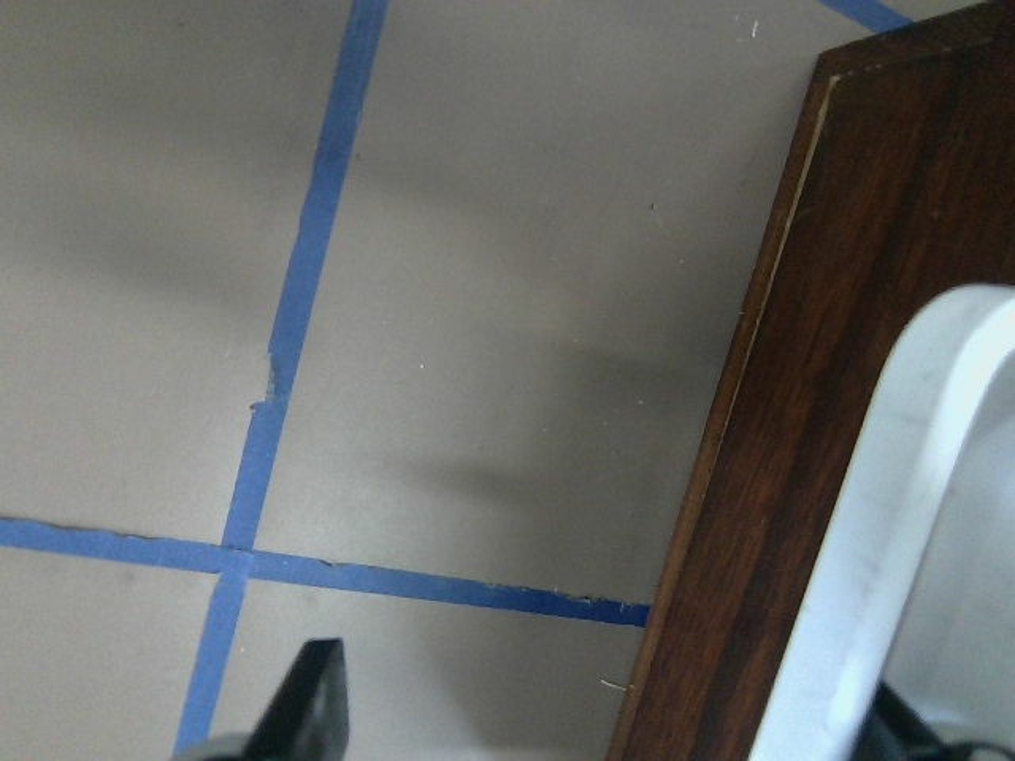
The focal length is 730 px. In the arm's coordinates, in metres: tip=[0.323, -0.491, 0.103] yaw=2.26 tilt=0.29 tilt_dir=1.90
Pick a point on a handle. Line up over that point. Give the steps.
Handle: at (903, 476)
Going straight down, the gripper lands at: (462, 491)
Offset right in the picture ≈ 0.056 m
Offset up in the picture ≈ 0.043 m
Picture right, in the arm's axes = (cos(yaw), sin(yaw)) = (cos(2.26), sin(2.26)) = (-0.636, 0.772)
Picture up, in the arm's axes = (-sin(yaw), cos(yaw)) = (-0.772, -0.636)
Move = offset right * picture right + offset up * picture up = 0.056 * (-0.636, 0.772) + 0.043 * (-0.772, -0.636) = (-0.069, 0.016) m
New position = tip + move = (0.323, -0.491) + (-0.069, 0.016) = (0.254, -0.475) m
Length of the move = sqrt((-0.069)^2 + 0.016^2) = 0.071 m
Already lined up (within 0.02 m)? 0.071 >= 0.02, so no
